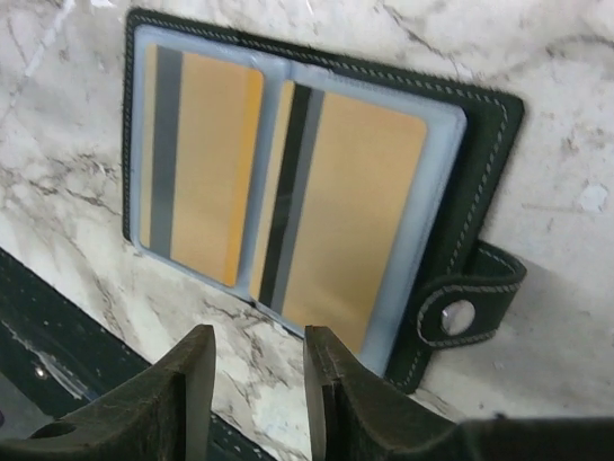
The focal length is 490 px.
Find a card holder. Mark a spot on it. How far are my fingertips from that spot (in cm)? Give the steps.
Where the fingertips would meet: pixel (260, 334), depth ~ 14.9 cm
Card holder: pixel (294, 157), depth ~ 16.7 cm
Forward = object depth - fingertip depth = 16.7 - 14.9 = 1.8 cm
Right of the fingertips ~ 1.1 cm
Down from the fingertips ~ -5.8 cm
Total distance = sqrt(forward**2 + right**2 + down**2) = sqrt(1.8**2 + 1.1**2 + (-5.8)**2) = 6.2 cm
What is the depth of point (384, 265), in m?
0.158
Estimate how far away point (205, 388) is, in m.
0.123
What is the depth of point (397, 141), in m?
0.144
